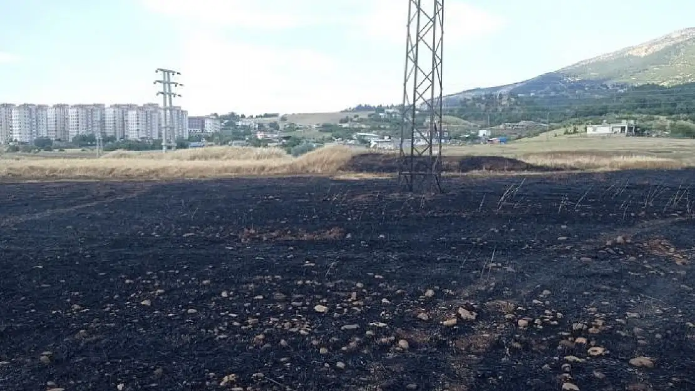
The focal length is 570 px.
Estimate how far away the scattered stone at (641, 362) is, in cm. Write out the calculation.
Edge pixels: (629, 361), (653, 362)
Actual span ~ 22.8 cm
Apparent span = sqrt((653 - 629)**2 + (362 - 361)**2) = 24 px
Distance = focal length * actual span / apparent span = 570 * 22.8 / 24 = 541.5 cm
